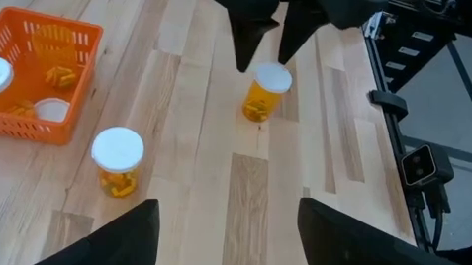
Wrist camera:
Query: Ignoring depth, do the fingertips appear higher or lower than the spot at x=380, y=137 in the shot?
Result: Lower
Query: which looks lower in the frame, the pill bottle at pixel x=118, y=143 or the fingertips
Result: The fingertips
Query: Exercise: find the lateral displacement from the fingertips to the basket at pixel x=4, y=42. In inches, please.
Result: Left: 9.3 in
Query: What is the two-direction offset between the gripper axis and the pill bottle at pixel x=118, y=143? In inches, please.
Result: Left: 3.4 in; down: 1.2 in
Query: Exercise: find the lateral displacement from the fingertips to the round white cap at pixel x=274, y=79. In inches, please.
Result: Right: 2.9 in
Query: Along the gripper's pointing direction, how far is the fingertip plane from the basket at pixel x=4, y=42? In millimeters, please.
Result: 283 mm
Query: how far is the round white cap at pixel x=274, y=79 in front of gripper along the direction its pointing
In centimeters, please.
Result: 29.0 cm
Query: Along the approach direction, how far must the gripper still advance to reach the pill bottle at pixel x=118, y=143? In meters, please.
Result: 0.176 m
